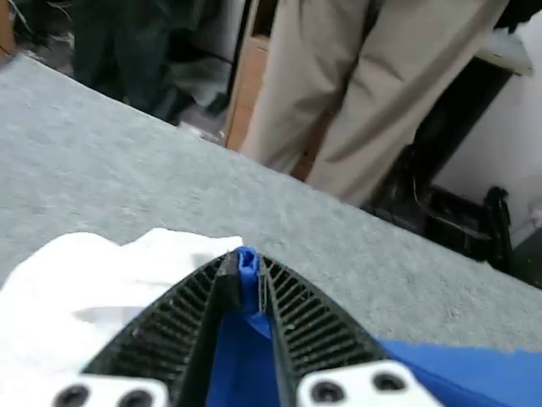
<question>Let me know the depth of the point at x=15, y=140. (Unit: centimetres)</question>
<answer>About 43.7 cm.</answer>
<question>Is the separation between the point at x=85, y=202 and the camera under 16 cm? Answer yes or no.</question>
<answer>No.</answer>
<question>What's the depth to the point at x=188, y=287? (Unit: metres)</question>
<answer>About 0.110 m.</answer>
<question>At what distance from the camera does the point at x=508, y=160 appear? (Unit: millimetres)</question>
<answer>About 1207 mm.</answer>
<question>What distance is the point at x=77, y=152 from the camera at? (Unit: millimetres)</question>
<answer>About 436 mm.</answer>
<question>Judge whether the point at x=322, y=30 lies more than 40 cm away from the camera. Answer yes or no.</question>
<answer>Yes.</answer>
